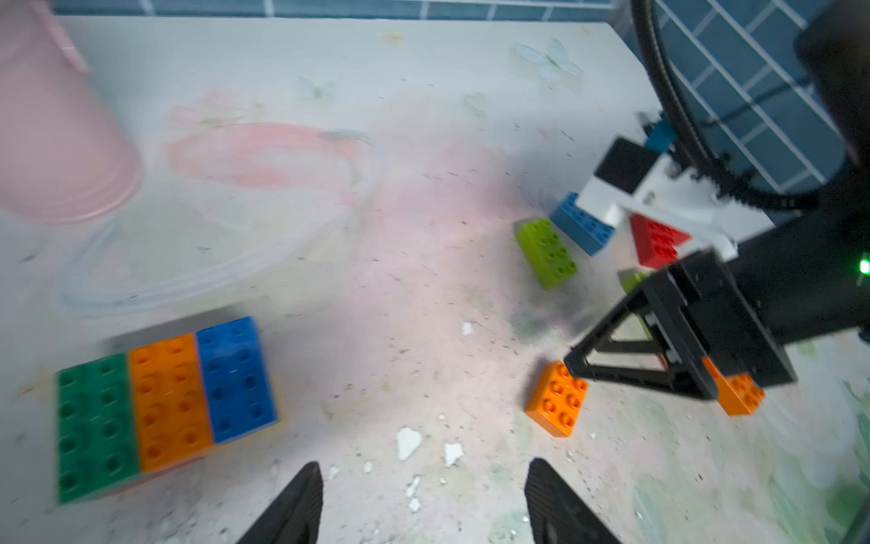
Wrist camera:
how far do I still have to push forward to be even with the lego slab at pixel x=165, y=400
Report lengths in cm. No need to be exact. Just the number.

6

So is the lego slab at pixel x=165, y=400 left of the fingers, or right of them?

left

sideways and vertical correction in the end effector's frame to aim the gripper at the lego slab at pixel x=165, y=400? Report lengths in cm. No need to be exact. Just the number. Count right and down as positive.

(-14, 4)

